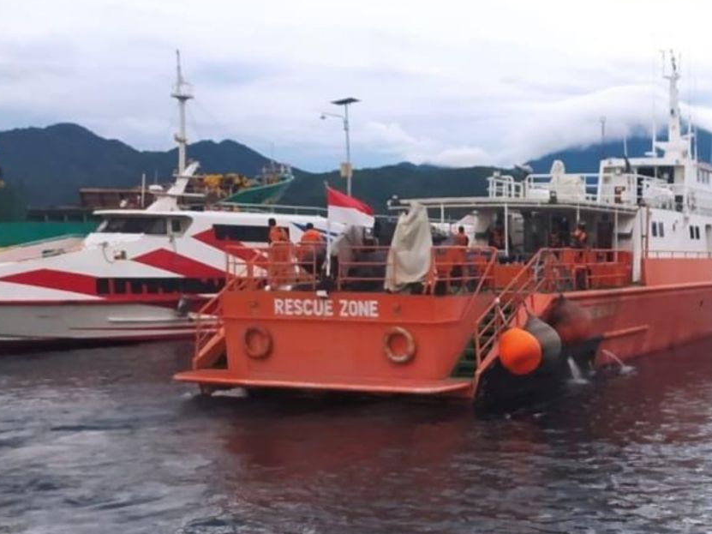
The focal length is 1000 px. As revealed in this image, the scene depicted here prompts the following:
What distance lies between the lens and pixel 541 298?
18.6m

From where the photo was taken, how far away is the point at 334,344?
57.1 feet

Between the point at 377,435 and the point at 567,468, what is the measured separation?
3.15 meters

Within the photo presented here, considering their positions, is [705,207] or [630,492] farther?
[705,207]

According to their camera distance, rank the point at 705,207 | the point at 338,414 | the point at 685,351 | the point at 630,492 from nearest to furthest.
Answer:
1. the point at 630,492
2. the point at 338,414
3. the point at 685,351
4. the point at 705,207

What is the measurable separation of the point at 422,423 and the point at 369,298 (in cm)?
230

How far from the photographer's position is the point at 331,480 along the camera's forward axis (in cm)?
1286

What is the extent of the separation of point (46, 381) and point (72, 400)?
317cm

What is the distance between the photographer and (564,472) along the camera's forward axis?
43.7ft

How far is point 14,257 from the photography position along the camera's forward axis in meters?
28.8

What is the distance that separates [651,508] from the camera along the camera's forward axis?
11659 mm

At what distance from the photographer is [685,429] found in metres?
16.1

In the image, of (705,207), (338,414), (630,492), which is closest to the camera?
(630,492)

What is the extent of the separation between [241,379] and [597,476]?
7080mm

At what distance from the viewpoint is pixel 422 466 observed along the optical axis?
534 inches

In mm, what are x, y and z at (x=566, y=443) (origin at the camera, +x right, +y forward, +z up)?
(3165, 14965, -2651)

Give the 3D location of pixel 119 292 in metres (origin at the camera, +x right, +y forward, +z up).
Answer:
(-6.58, 28.33, -0.71)

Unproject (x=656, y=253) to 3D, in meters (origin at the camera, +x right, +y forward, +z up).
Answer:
(7.61, 24.96, 0.34)

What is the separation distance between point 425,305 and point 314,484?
481 cm

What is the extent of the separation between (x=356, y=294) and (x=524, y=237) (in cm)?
917

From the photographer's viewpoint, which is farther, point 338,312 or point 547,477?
point 338,312

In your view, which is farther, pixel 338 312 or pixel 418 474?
pixel 338 312

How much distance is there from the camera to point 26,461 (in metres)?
14.2
